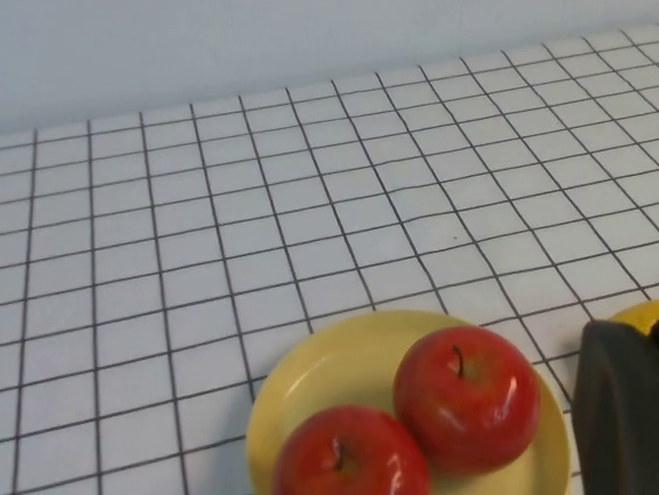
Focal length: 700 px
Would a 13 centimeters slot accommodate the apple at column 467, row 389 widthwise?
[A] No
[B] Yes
B
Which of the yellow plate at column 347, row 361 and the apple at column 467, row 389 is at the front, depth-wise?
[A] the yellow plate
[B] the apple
B
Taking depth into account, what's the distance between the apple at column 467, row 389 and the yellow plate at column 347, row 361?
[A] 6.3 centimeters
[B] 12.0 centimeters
B
